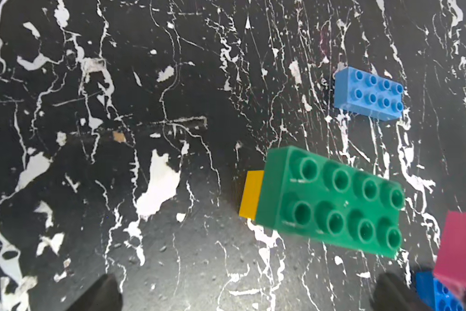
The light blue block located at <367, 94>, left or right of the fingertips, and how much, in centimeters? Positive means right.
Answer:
+10.5
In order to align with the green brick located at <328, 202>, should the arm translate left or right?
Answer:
right
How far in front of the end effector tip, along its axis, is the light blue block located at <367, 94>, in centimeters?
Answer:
19.0
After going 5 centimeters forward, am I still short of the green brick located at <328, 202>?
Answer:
no
